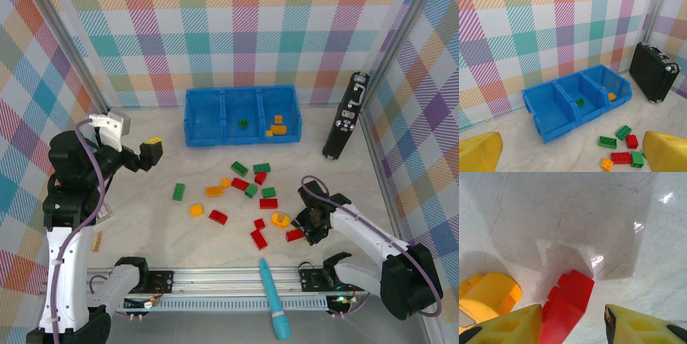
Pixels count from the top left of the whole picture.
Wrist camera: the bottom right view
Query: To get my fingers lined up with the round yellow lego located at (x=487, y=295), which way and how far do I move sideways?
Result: 6.3 centimeters left.
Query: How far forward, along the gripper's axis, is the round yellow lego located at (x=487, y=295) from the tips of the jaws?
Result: 1.1 centimeters.
